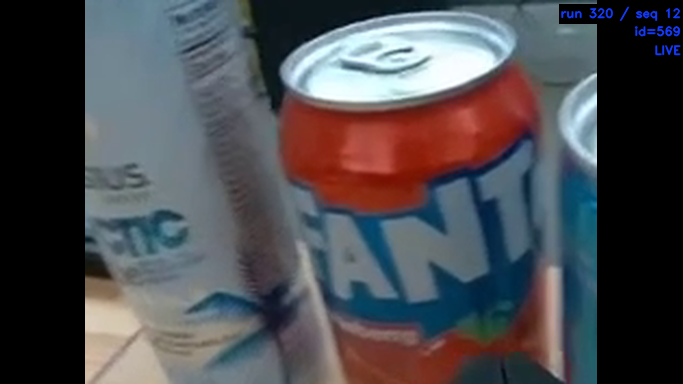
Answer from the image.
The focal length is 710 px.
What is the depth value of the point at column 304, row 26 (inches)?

95.6

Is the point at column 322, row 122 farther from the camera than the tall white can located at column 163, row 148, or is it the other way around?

tall white can located at column 163, row 148

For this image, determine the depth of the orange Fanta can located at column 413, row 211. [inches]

6.2

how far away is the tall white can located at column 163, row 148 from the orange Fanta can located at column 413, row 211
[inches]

2.8

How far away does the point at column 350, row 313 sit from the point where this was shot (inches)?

7.1

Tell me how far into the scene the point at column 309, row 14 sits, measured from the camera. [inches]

94.7

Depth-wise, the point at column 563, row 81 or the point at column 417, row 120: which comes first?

point at column 417, row 120

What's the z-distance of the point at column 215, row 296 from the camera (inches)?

8.4

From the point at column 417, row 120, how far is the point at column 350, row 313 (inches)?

2.2

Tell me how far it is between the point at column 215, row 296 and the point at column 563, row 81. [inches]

98.8

